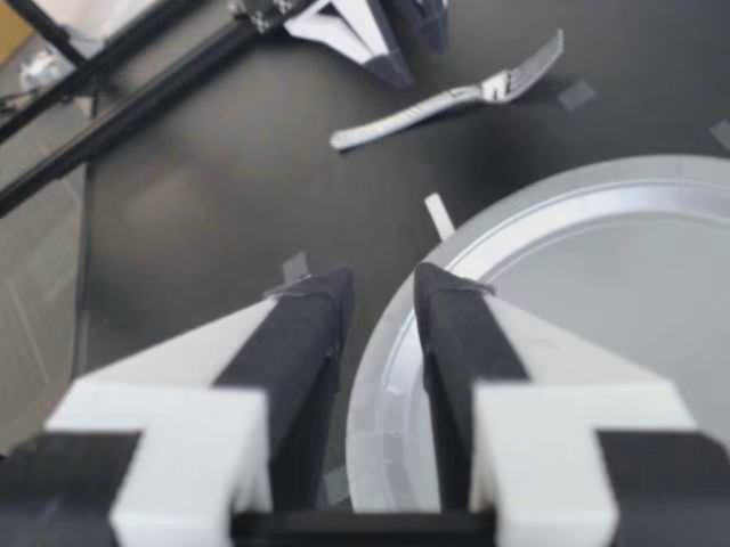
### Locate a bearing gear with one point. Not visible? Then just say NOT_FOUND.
NOT_FOUND

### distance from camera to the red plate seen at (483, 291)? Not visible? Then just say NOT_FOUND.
NOT_FOUND

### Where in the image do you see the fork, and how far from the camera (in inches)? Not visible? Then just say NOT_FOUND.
(445, 105), 19.7in

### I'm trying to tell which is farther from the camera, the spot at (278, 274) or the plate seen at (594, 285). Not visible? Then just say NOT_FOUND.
the spot at (278, 274)

